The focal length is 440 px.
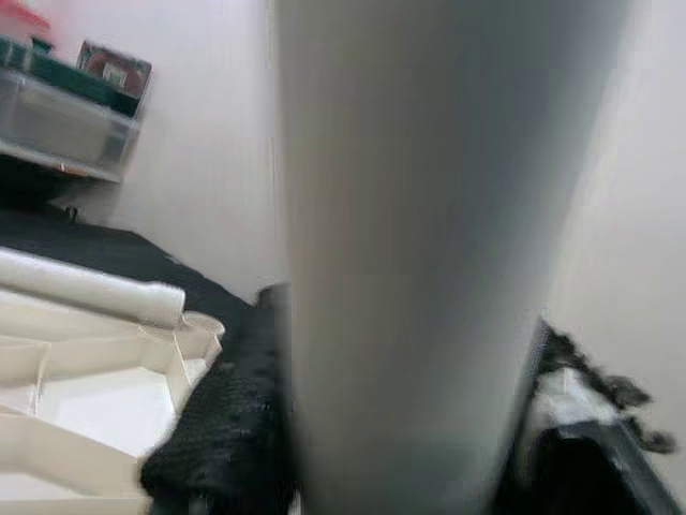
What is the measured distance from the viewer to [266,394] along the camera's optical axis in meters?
0.06

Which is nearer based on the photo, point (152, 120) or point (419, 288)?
point (419, 288)

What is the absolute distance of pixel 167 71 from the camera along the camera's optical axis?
0.99 m

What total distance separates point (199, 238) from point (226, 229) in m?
0.07

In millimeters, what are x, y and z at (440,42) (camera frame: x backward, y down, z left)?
(-45, -22, -10)

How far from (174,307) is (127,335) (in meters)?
0.06

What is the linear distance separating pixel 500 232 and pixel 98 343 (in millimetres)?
452

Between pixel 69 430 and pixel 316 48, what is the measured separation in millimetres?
333

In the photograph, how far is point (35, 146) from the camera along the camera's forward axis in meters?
0.86

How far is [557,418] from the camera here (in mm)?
61

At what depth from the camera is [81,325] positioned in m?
0.44

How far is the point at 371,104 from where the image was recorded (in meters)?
0.05

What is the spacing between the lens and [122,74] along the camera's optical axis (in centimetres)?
103.3

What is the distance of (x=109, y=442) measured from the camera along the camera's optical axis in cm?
32.3

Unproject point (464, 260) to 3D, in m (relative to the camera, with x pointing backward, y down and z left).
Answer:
(-0.054, 0.001, -0.015)

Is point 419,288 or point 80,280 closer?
point 419,288

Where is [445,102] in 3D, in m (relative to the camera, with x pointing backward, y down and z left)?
(-0.047, -0.016, -0.011)

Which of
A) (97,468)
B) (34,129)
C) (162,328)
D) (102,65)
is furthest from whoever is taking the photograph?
(102,65)

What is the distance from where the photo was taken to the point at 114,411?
35.6 centimetres

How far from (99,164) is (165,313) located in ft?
2.16

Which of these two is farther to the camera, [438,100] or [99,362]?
[99,362]

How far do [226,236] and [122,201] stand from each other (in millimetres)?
322

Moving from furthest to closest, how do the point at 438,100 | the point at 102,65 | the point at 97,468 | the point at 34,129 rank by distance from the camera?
the point at 102,65
the point at 34,129
the point at 97,468
the point at 438,100
